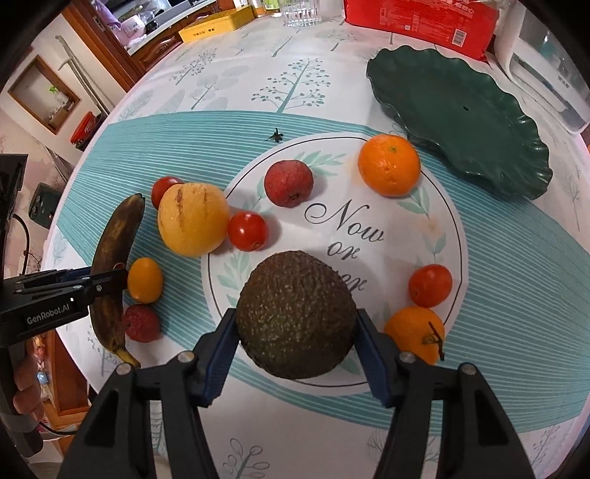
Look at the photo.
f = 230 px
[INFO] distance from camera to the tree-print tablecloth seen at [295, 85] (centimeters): 20.3
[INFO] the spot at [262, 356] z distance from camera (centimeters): 9.4
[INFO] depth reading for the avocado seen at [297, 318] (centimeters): 8.9
